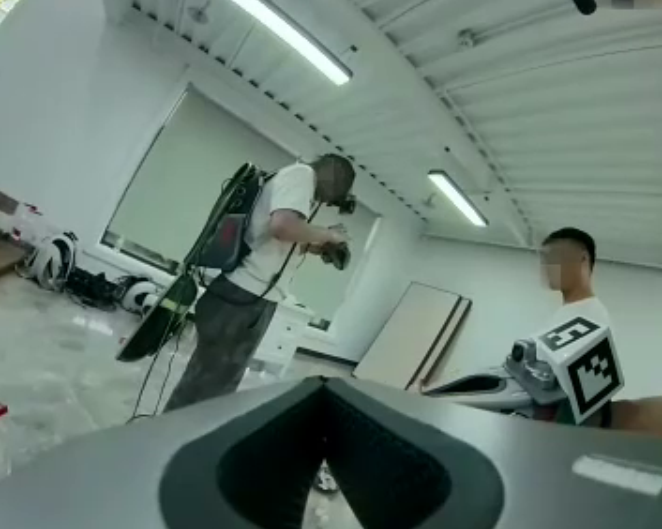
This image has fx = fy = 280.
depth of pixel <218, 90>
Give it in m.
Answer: 2.81
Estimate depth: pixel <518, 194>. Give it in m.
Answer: 2.91
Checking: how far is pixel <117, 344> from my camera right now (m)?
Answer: 1.72
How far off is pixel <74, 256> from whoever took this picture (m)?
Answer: 2.11
